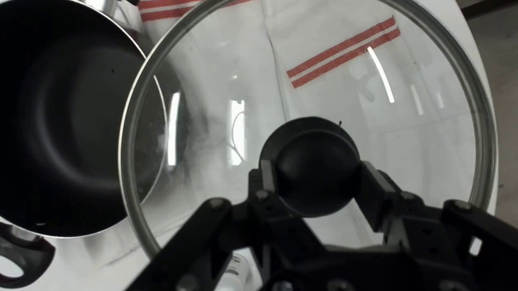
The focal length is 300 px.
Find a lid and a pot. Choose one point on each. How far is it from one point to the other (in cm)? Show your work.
Lid: pixel (357, 63), depth ≈ 37.3 cm
Pot: pixel (74, 53), depth ≈ 38.6 cm
Difference in the image plane ≈ 36.3 cm
Depth difference = 38.6 − 37.3 = 1.3 cm
Total distance = √(difference in the image plane² + depth difference²) = √(36.3² + 1.3²) = 36.3 cm
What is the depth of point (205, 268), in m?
0.095
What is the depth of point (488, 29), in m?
1.054
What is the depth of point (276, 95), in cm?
38.2
